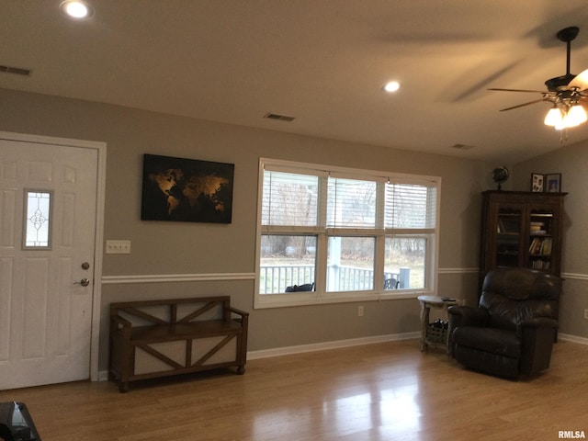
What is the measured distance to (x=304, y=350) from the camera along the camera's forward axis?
480cm

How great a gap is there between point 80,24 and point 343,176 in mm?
3050

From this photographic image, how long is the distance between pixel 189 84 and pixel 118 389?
2.51 m

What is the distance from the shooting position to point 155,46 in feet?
9.81

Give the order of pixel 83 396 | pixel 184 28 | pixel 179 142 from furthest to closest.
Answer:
pixel 179 142, pixel 83 396, pixel 184 28

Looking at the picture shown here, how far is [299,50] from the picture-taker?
3.16 metres

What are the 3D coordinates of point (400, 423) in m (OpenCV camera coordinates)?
(0.75, 1.43, 3.13)

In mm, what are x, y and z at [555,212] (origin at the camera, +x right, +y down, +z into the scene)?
(3364, -101, 5695)

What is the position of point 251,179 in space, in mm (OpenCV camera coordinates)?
(-428, -410, 4438)

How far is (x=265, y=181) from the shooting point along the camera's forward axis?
4555mm

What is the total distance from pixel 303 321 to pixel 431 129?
8.27 feet

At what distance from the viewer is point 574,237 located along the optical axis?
18.8 ft

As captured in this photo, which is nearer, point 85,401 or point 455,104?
point 85,401

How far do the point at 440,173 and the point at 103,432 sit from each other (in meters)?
4.70

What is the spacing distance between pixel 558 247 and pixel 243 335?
4.22 meters

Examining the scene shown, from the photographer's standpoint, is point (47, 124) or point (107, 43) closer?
point (107, 43)

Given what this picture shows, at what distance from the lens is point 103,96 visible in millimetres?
3619

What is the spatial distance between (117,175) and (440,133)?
345cm

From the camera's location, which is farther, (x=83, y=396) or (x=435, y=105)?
(x=435, y=105)

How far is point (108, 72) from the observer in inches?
128

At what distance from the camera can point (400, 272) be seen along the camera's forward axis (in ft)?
18.3

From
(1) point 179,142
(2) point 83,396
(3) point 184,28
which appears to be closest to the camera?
(3) point 184,28

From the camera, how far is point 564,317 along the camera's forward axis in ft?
19.1
